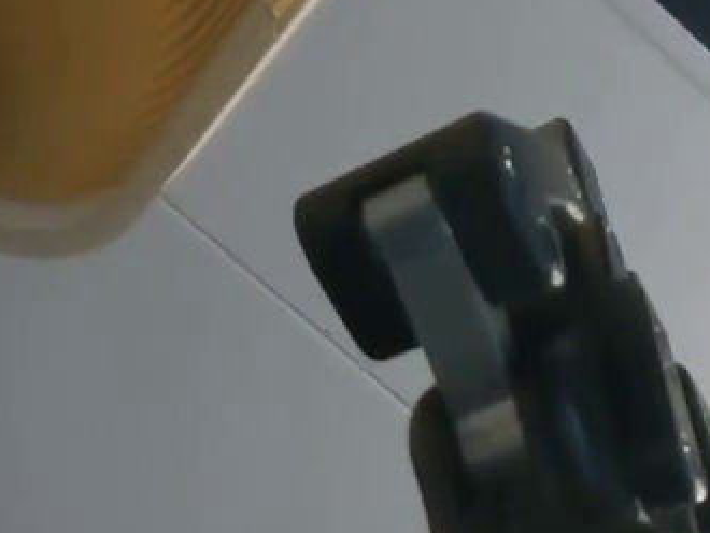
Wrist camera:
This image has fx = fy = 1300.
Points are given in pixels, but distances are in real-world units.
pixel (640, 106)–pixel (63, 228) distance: 96 cm
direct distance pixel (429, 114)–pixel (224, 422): 35 cm
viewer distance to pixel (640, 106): 123 cm
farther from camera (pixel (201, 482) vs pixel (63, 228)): Pixel (201, 482)
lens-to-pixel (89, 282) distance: 124 cm
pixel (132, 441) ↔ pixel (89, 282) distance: 16 cm
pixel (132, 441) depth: 126 cm
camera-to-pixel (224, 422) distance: 126 cm
